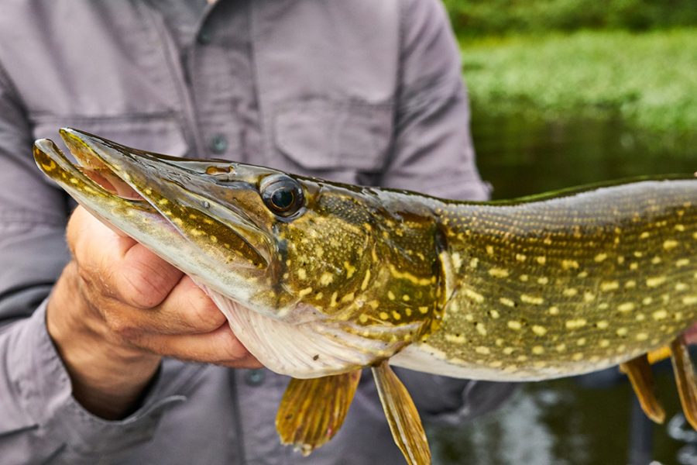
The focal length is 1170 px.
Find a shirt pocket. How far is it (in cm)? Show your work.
Location: (121, 130)
Edge pixels: (32, 121), (184, 138)
Size in pixels = √((184 - 32)² + (138 - 121)²) = 153 px
Physical size ≈ 10.0 cm
Depth = focal length × physical size / size in pixels = 1170 × 10.0 / 153 = 76.5 cm
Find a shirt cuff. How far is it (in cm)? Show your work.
Location: (61, 401)
Edge pixels: (8, 349), (140, 443)
Size in pixels = √((140 - 8)² + (443 - 349)²) = 162 px
Physical size ≈ 9.2 cm
Depth = focal length × physical size / size in pixels = 1170 × 9.2 / 162 = 66.4 cm
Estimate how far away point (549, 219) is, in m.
0.678
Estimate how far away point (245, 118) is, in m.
0.789
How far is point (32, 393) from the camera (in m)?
0.672
